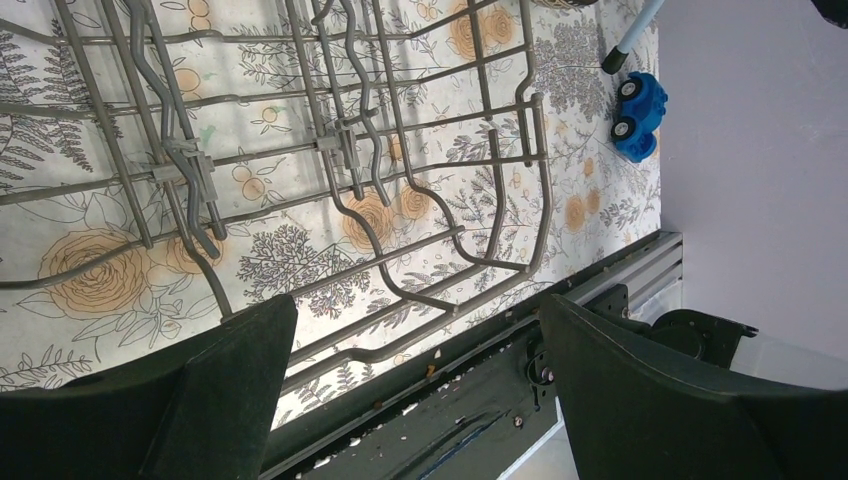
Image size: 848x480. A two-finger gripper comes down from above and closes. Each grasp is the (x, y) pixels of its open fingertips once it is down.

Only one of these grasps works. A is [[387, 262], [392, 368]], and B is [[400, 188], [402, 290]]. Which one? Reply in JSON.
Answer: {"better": "A", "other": "finger_hits_object"}

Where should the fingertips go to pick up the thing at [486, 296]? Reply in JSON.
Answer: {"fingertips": [[430, 253], [438, 334]]}

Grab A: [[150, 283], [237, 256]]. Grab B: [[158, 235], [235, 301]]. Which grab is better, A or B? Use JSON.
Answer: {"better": "A", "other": "blocked"}

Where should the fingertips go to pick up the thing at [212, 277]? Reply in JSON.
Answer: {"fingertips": [[165, 275], [224, 259]]}

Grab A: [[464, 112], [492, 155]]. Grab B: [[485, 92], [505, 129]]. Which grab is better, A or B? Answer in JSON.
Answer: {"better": "B", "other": "slips"}

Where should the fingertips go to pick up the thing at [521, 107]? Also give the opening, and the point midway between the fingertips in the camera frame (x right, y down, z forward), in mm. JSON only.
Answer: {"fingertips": [[483, 90], [506, 132]], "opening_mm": 31, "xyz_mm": [41, -78, 254]}

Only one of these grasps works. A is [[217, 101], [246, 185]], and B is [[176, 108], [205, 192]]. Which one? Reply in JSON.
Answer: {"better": "B", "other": "misses"}

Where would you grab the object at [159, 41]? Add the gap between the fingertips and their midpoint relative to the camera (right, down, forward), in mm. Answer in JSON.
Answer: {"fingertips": [[148, 9], [198, 196]], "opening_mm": 86, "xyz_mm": [-120, -65, 202]}

